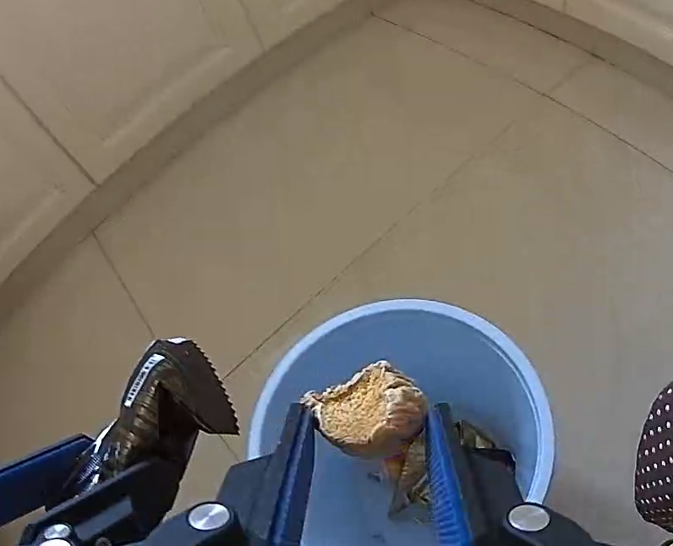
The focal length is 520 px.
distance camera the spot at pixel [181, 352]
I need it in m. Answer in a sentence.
The estimated depth of the spot at pixel [181, 352] from the camera is 0.177 m.

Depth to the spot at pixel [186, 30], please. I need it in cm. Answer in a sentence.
In this image, the depth of the spot at pixel [186, 30] is roughly 85.9 cm.

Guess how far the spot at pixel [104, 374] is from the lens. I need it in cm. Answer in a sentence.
The spot at pixel [104, 374] sits 82.4 cm from the camera.

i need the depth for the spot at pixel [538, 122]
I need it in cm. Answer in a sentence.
The distance from the camera to the spot at pixel [538, 122] is 83.4 cm.

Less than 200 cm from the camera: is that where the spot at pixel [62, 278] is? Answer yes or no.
Yes.

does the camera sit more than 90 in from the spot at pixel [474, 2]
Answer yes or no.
No.

